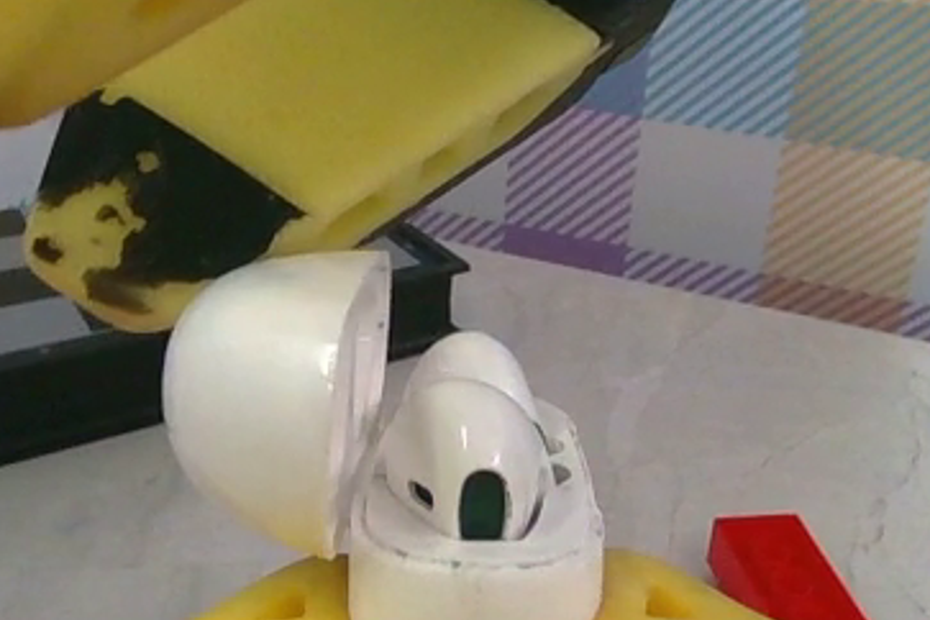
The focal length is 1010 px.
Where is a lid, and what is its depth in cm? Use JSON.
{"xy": [272, 365], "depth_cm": 7.3}
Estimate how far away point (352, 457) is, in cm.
8.0
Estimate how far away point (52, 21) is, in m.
0.045
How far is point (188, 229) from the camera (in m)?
0.097
